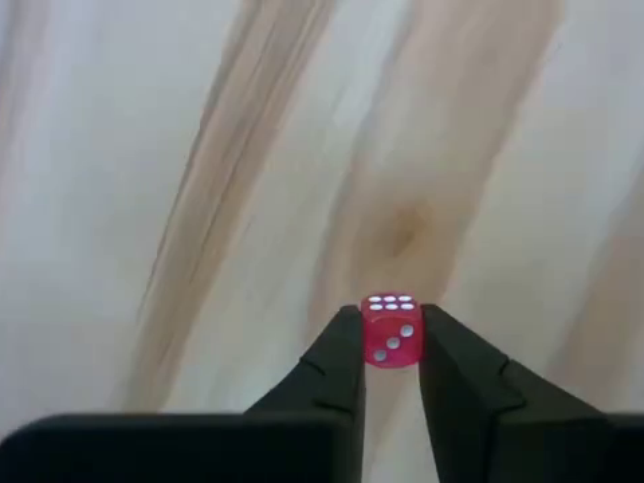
Range to the spot at pixel 632,350? Round it.
Answer:
about 14 cm
What is the true 3D distance from the spot at pixel 593,181 to the spot at pixel 173,232? Round it.
Answer:
about 13 cm
Given the spot at pixel 364,309 and the spot at pixel 593,181, return the one closer to the camera.
Answer:
the spot at pixel 364,309
How much greater is the camera distance to the spot at pixel 168,153 than to the spot at pixel 348,393? Round it.
Answer:
about 6 cm
